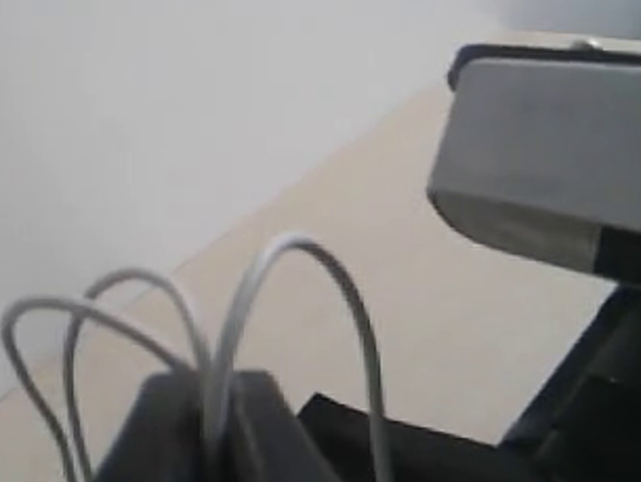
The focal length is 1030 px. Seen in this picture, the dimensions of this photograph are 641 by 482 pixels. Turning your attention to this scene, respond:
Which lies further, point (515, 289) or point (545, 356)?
point (515, 289)

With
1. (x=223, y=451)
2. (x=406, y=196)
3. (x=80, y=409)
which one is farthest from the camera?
(x=406, y=196)

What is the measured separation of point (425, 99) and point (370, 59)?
0.309 ft

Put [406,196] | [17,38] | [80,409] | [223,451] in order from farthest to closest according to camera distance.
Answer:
[406,196]
[80,409]
[17,38]
[223,451]

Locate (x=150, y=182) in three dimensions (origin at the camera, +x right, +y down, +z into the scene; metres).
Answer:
(-0.132, -0.046, 0.796)

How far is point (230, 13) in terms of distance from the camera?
0.811 m

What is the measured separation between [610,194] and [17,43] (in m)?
0.580

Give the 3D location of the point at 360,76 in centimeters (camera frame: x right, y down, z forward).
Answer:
(3.7, -15.2, 96.4)

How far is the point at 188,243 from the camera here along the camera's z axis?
33.39 inches

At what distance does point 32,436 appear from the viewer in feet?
2.321

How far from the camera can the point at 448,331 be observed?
727 millimetres

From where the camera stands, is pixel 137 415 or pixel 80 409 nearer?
pixel 137 415

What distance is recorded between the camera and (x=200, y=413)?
0.105 meters

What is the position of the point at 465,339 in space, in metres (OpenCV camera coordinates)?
(0.096, 0.065, 0.718)

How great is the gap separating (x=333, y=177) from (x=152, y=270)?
20.6cm

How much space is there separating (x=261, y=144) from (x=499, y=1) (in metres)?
0.364

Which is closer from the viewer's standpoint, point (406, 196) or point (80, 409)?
point (80, 409)

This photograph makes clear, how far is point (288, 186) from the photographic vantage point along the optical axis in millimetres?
929

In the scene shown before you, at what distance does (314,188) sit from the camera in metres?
0.929

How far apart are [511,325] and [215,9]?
32.4 cm

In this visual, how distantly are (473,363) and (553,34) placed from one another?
0.548m

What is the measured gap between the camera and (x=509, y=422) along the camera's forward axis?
646 mm

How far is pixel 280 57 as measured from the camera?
872 mm
